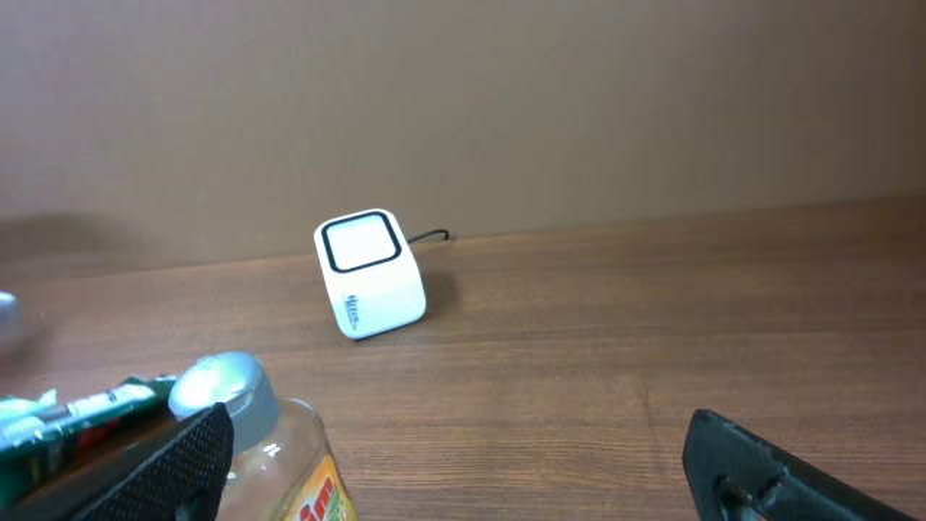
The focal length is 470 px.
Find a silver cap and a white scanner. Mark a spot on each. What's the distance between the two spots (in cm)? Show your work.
Silver cap: at (226, 378), depth: about 15.9 cm
White scanner: at (371, 274), depth: about 45.1 cm
Offset in the image plane: about 2.7 cm
Depth offset = 45.1 - 15.9 = 29.2 cm
Total distance = sqrt(offset in the image plane^2 + depth offset^2) = sqrt(2.7^2 + 29.2^2) = 29.3 cm
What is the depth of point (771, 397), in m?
0.319
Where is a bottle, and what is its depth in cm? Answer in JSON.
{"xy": [284, 485], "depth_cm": 16.9}
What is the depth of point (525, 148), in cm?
56.9
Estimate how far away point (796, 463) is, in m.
0.069
